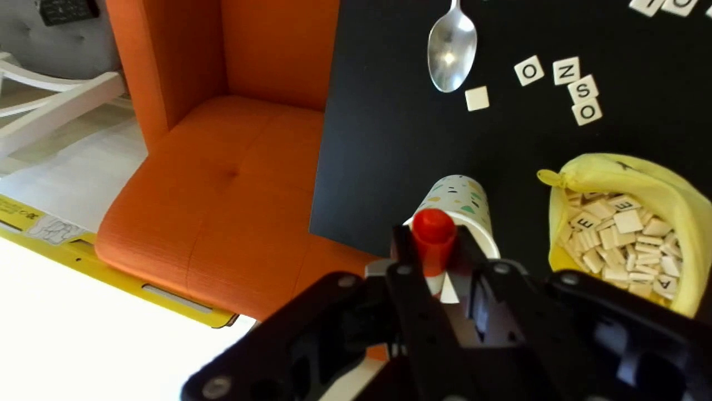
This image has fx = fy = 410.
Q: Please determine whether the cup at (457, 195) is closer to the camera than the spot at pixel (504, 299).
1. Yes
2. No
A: 2
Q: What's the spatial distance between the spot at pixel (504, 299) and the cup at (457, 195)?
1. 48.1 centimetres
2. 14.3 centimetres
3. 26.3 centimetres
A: 3
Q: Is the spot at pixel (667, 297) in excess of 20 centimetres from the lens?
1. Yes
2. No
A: 1
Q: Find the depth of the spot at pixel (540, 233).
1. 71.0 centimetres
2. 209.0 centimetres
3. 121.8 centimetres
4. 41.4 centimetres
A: 4
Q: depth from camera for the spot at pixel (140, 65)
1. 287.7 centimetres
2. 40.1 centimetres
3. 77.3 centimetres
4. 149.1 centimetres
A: 3
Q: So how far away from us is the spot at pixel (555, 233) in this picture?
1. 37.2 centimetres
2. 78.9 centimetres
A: 1
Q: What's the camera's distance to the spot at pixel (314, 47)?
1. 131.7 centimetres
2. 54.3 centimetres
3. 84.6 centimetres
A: 3
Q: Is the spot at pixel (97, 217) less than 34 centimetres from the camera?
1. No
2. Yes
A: 1
